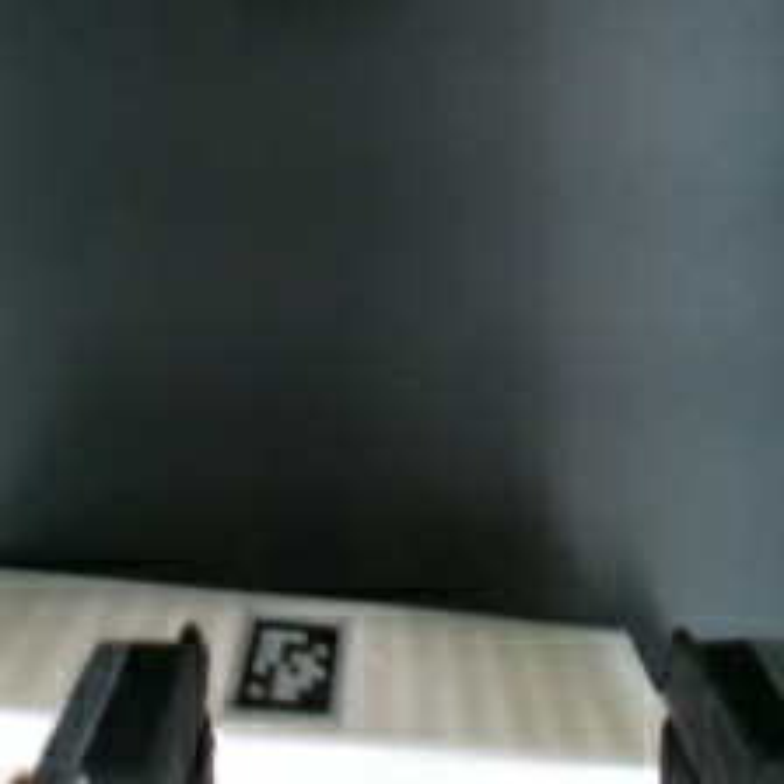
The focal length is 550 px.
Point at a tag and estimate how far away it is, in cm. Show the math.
Position in the image: (299, 659)
Edges: (246, 661), (333, 671)
Span in the image = √((333 - 246)² + (671 - 661)²) = 88 px
Actual span ≈ 1.9 cm
Depth = focal length · actual span / span in the image = 550 · 1.9 / 88 = 11.9 cm
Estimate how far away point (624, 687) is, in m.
0.126
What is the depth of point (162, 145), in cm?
12.1
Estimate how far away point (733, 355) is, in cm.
13.3
